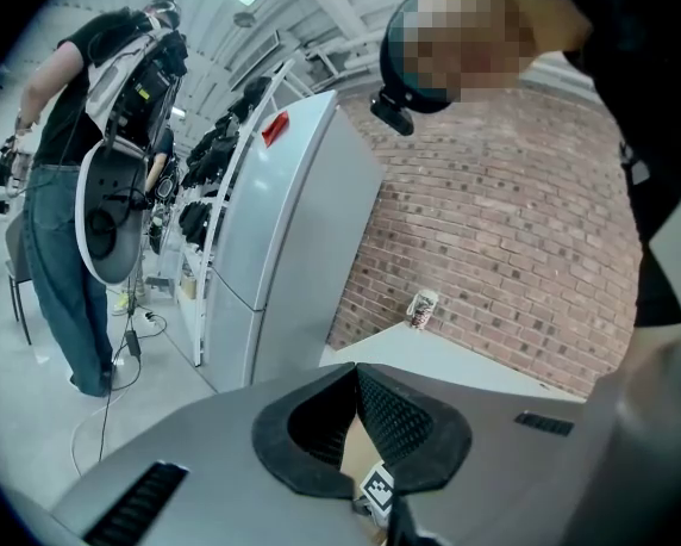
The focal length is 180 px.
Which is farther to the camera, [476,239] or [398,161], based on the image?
[398,161]

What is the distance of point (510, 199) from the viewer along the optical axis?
0.606m

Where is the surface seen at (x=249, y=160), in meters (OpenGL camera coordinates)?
(-0.436, 0.534, -0.732)

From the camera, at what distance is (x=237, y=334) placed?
637mm

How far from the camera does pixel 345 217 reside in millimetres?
799

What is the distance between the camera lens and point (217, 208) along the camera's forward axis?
0.797 m

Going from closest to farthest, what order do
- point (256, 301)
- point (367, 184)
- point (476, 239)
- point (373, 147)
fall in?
point (256, 301)
point (476, 239)
point (367, 184)
point (373, 147)

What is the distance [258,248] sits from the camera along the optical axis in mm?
580

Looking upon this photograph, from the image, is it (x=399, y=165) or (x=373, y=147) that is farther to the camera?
(x=373, y=147)

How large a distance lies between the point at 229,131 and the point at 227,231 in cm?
109.4

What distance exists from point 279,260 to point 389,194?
2.422 ft

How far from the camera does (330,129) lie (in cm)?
55.3

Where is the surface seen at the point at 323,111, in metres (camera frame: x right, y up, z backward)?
(-0.065, 0.546, -0.492)

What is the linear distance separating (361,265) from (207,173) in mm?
1138

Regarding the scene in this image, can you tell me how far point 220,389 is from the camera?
30.11 inches

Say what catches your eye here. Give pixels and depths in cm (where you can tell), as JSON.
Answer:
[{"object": "person", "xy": [62, 202]}, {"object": "bare brick wall", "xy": [504, 237], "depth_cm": 62.2}, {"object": "tall white cabinet", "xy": [287, 237], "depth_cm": 59.7}]

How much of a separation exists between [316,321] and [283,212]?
1.840 ft

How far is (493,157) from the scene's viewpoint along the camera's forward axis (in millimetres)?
645
